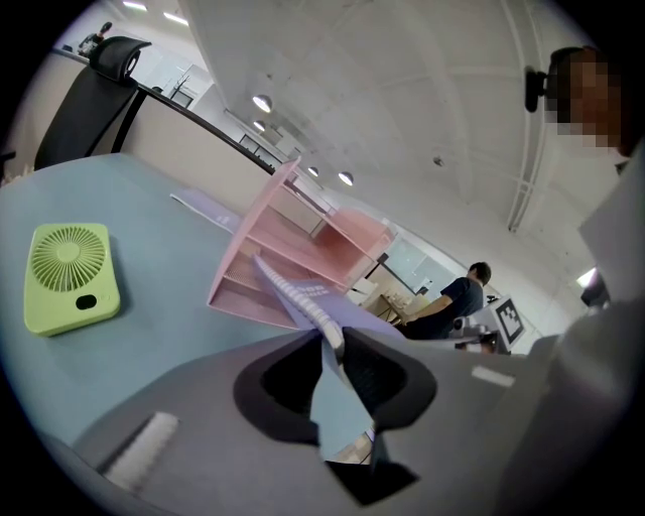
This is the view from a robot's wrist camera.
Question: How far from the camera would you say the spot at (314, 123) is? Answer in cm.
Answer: Approximately 390.7 cm

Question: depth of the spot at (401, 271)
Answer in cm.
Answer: Approximately 499.1 cm

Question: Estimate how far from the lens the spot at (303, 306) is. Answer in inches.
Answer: Approximately 4.7 in

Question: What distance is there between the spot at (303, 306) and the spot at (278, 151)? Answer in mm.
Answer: Approximately 6868 mm

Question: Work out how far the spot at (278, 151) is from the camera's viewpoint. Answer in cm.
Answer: Approximately 525.3 cm

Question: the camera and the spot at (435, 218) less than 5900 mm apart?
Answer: Yes

